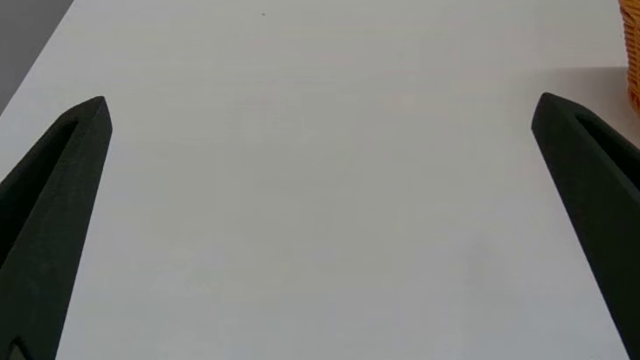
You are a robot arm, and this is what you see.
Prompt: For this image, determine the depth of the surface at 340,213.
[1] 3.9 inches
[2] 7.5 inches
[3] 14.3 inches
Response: 3

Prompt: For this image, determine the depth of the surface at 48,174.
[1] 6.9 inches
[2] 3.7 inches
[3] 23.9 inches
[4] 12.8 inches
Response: 2

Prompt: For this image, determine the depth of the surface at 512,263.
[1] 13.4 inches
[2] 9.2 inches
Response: 1

